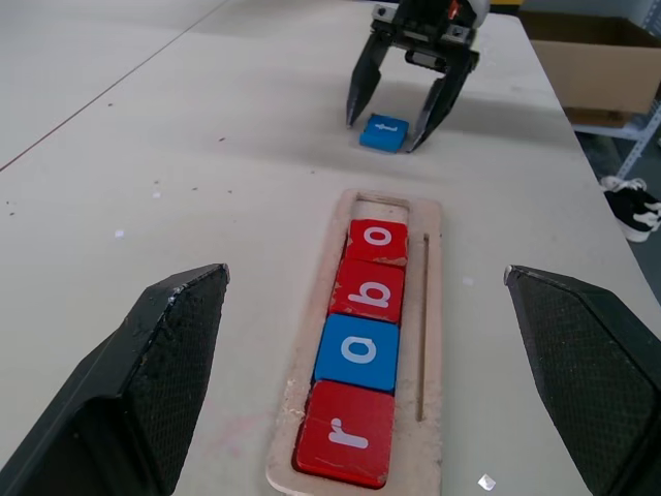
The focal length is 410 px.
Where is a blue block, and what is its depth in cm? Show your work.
Location: (356, 355)
Opposite edges: (320, 346), (397, 358)
Span in the image = sqrt((397 - 320)^2 + (358 - 346)^2) = 78 px
Actual span ≈ 3.1 cm
Depth = focal length * actual span / span in the image = 410 * 3.1 / 78 = 16.3 cm
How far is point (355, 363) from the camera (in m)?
0.162
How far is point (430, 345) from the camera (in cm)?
17.3
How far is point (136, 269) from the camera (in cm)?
19.5
